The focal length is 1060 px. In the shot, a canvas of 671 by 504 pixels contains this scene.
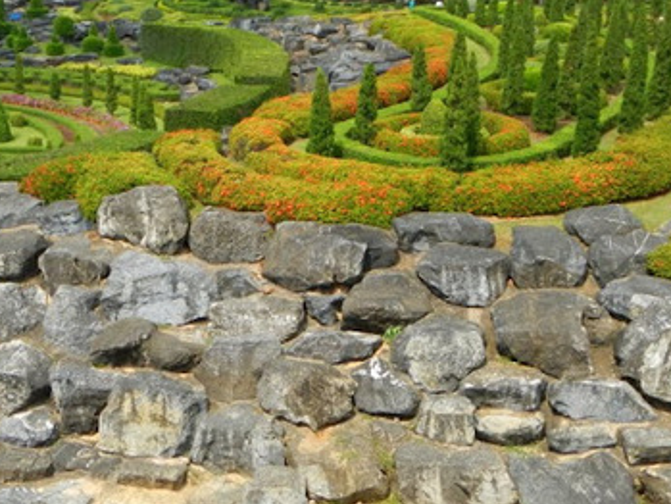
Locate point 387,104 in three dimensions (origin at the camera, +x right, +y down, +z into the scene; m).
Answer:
(1.55, -4.43, 31.77)

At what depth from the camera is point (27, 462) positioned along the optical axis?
18.7 metres

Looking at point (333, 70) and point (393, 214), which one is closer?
point (393, 214)

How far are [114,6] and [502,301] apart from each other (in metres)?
53.0

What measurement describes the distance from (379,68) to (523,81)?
946cm

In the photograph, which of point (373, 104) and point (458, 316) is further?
point (373, 104)

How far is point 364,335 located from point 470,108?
23.1 feet

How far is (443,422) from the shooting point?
18927 mm

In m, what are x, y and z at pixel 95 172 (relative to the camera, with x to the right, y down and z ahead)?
(-5.53, -1.83, 24.02)

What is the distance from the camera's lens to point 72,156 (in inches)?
999

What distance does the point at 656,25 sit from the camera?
37.5 m

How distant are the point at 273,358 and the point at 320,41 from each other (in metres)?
29.2

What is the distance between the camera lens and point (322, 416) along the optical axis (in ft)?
63.0

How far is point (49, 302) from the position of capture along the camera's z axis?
21.7 meters

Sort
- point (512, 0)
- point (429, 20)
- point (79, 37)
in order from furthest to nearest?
point (79, 37), point (429, 20), point (512, 0)

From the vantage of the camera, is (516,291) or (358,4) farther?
(358,4)

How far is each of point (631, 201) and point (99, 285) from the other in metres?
11.8

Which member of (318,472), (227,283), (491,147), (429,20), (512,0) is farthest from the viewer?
(429,20)

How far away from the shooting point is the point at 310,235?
2155 centimetres

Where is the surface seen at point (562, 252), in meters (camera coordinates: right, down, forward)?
(4.39, 0.00, 20.88)

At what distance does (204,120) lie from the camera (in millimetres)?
29907

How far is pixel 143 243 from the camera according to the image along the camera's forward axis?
2231 cm

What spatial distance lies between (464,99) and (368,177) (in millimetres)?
3407
